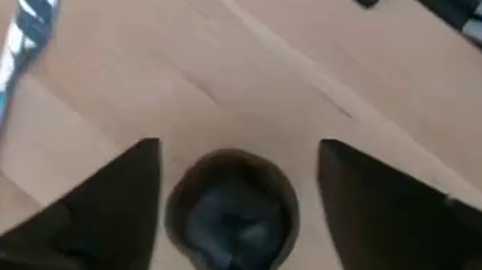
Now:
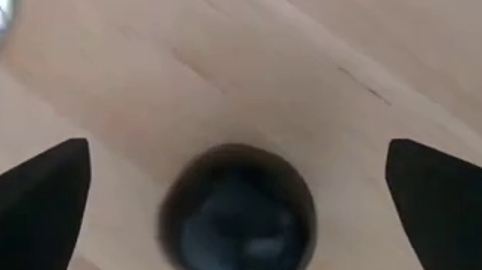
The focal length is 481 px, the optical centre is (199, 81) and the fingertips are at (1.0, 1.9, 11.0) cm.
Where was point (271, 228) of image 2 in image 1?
[261, 217]
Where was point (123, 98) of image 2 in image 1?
[138, 109]
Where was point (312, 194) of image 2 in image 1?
[295, 190]
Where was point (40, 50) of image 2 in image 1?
[72, 67]
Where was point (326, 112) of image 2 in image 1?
[306, 127]
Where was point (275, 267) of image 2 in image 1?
[263, 250]
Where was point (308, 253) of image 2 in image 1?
[291, 239]
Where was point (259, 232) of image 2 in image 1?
[252, 220]
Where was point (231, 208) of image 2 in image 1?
[230, 200]
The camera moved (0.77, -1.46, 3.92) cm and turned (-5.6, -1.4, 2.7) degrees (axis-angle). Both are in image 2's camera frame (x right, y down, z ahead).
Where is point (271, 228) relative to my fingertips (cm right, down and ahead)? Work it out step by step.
Match in image 1: (261, 217)
Lens distortion: small
With the camera's turn undone = (261, 217) rotated by (5.6, 1.4, -2.7) degrees = (277, 165)
Shift in y = 165 − 228 = -63 px
Pixels from centre = 165 − 81 = 84 px
Depth = (focal length × move down − pixels from centre × move ahead) ÷ shift = (481 × (-1.46) − 84 × 3.92) ÷ (-63) = (-702.26 − 329.28) ÷ (-63) = -1031.54 ÷ (-63) = 16.4 cm
Right of the camera = (x − centre x) × depth ÷ focal length = (271 − 199) × 16.4 ÷ 481 = 2.5 cm
Down from the camera = (y − centre y) × depth ÷ focal length = (228 − 81) × 16.4 ÷ 481 = 5.0 cm
Offset = (right, down, depth) − fingertips = (2.5, 5.0, 16.4) − (1.0, 1.9, 11.0) = (1.5, 3.1, 5.4) cm
Between the fingers? no
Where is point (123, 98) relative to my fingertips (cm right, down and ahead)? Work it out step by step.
Match in image 1: (138, 109)
Lens distortion: small
With the camera's turn undone = (138, 109) rotated by (5.6, 1.4, -2.7) degrees = (150, 65)
Shift in y = 65 − 98 = -33 px
Pixels from centre = 65 − 81 = -16 px
Depth = (focal length × move down − pixels from centre × move ahead) ÷ shift = (481 × (-1.46) − (-16) × 3.92) ÷ (-33) = (-702.26 − (-62.72)) ÷ (-33) = -639.54 ÷ (-33) = 19.4 cm
Right of the camera = (x − centre x) × depth ÷ focal length = (123 − 199) × 19.4 ÷ 481 = -3.1 cm
Down from the camera = (y − centre y) × depth ÷ focal length = (98 − 81) × 19.4 ÷ 481 = 0.7 cm
Offset = (right, down, depth) − fingertips = (-3.1, 0.7, 19.4) − (1.0, 1.9, 11.0) = (-4.1, -1.2, 8.4) cm
Between the fingers? no
